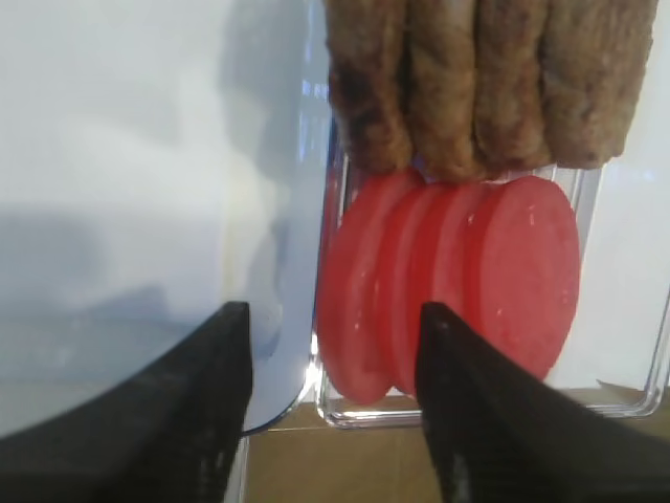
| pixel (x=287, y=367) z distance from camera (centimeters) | 20.1 |
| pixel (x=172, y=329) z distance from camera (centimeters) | 19.7 |
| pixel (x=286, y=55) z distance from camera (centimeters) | 18.4 |
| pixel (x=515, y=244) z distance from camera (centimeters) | 18.3 |
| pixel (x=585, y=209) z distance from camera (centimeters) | 22.6 |
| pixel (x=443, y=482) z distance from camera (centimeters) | 10.1 |
